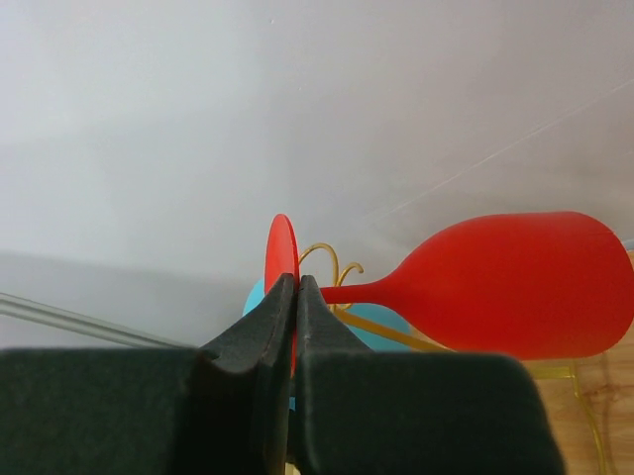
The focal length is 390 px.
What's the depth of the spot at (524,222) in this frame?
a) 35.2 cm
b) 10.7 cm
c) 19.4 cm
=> c) 19.4 cm
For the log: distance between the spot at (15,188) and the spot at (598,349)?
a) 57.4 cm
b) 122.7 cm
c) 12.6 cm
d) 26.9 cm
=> a) 57.4 cm
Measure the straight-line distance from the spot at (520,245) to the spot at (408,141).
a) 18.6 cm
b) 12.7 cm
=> a) 18.6 cm
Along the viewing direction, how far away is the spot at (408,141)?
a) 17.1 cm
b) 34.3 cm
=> b) 34.3 cm
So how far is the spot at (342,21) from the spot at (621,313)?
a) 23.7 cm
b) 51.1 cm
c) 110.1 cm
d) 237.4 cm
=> a) 23.7 cm
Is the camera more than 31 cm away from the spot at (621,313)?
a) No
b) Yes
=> a) No
